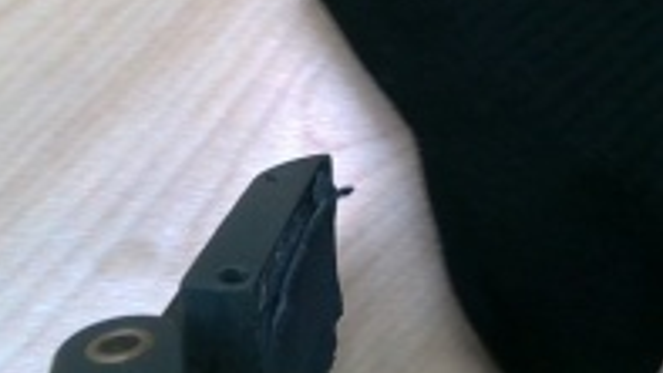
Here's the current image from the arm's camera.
- Can you measure the spot at (287,92) to the spot at (28,199)? I need it in centimeters. Round it.
- 5 centimetres
- Can you measure the spot at (513,38) to the spot at (82,199)? I need it in centimeters. Round it.
- 8 centimetres
- Can you measure the spot at (193,196) to the spot at (55,310)? I need it in centimeters. Round it.
- 3 centimetres
- Estimate depth: the spot at (28,199). I need it in centimeters. Round it.
- 13 centimetres
